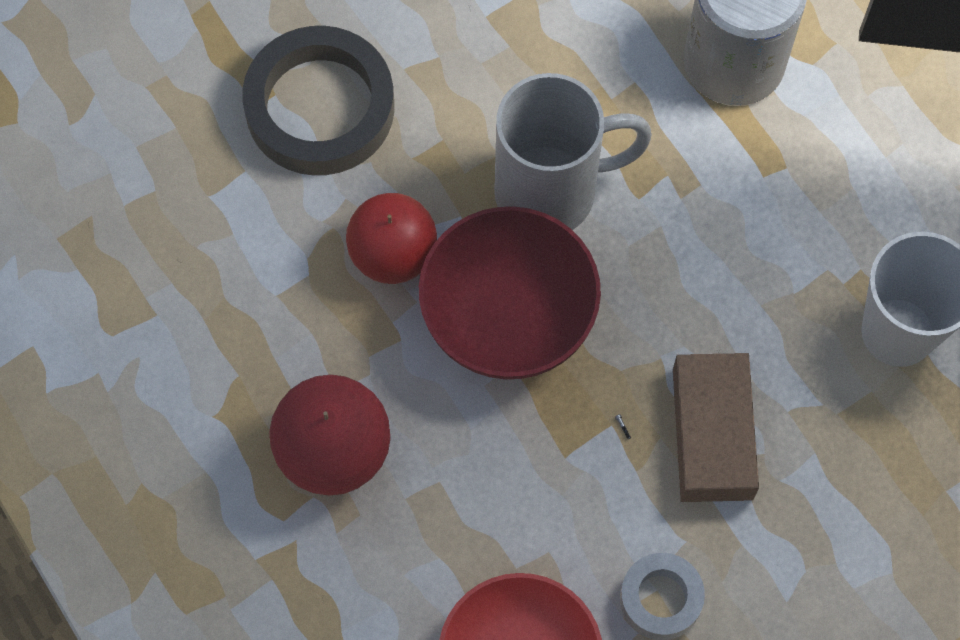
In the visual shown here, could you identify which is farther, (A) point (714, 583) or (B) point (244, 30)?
(B) point (244, 30)

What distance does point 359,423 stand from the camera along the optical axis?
1332 millimetres

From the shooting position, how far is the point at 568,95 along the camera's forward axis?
1.388 m

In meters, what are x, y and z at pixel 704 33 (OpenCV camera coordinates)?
(0.154, -0.196, 1.416)

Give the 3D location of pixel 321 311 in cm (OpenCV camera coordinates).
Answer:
(-11.0, -0.6, 143.2)

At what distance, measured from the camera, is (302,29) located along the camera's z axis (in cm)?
148.1

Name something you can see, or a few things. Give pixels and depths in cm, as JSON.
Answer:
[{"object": "bowl", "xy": [509, 292], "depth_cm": 143.3}]

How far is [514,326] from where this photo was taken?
142.5 centimetres

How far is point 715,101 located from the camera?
1485 mm

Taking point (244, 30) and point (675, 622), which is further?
point (244, 30)

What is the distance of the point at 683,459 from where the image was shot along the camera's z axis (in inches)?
53.67

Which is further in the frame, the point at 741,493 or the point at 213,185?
the point at 213,185

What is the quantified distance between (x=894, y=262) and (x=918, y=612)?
0.232m

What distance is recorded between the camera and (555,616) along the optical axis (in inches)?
53.13

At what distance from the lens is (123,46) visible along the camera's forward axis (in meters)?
1.503

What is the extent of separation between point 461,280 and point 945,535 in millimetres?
369

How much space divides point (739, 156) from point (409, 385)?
290 millimetres

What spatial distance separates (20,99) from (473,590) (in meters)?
0.490
